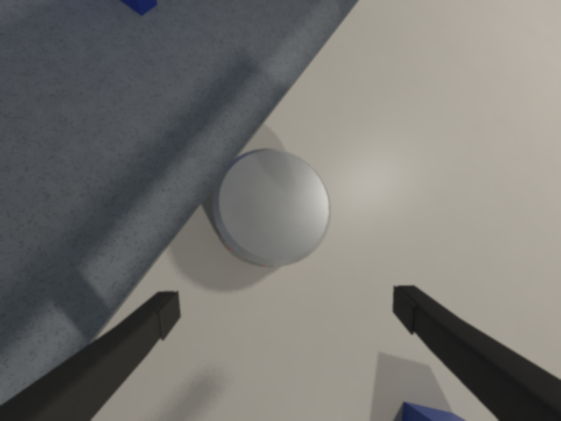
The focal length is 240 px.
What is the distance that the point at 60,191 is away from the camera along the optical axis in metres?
0.93

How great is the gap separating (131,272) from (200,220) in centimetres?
95.2

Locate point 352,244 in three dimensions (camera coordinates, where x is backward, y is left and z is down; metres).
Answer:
(-0.209, -0.064, 0.030)

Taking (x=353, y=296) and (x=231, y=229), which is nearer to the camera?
(x=231, y=229)

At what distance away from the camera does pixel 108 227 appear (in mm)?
950

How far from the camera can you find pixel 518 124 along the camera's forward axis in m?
0.33

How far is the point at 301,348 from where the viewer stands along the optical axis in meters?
0.18

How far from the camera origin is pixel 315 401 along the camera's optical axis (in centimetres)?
17.0

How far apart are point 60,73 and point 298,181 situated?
1439mm

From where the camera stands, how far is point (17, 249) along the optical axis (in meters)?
0.85

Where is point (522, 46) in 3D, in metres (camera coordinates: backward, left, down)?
(-0.383, -0.392, -0.266)

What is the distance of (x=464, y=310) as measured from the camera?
8.85 inches

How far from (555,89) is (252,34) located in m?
1.45

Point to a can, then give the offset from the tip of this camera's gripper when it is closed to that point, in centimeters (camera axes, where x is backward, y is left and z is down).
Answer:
(270, 208), offset (-4.7, 0.9, -4.4)

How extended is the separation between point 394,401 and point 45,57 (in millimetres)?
1635

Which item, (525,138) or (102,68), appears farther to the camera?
(102,68)

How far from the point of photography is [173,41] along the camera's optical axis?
1.24 meters

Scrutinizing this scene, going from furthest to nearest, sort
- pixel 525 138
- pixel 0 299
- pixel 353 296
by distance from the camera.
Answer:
pixel 0 299, pixel 525 138, pixel 353 296
